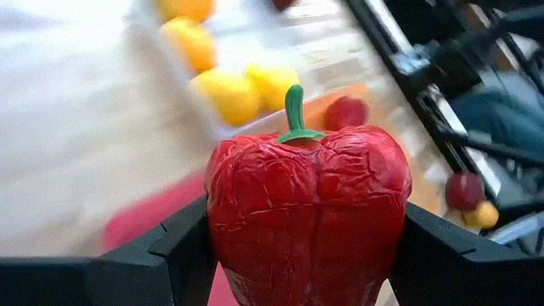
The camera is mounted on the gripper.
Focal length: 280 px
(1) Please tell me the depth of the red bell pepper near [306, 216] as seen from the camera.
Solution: 7.3 cm.
